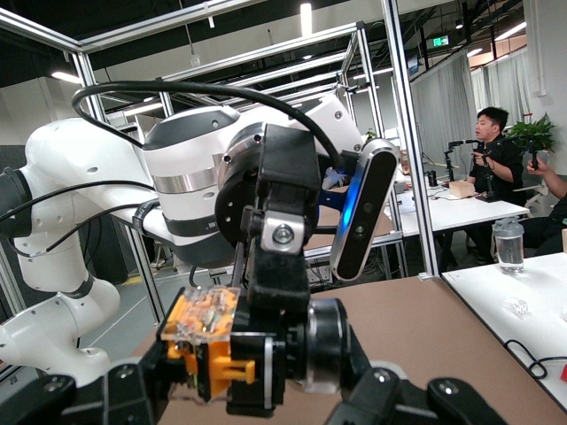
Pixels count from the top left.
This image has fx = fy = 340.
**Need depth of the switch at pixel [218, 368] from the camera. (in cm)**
Around 11.4 cm

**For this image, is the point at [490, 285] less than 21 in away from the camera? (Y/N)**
N

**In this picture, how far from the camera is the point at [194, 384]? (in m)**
Around 0.119 m

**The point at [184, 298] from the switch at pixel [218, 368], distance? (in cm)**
Around 3.2 cm

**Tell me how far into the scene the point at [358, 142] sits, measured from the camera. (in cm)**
Around 22.0 cm

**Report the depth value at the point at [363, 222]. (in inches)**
Around 8.0 in

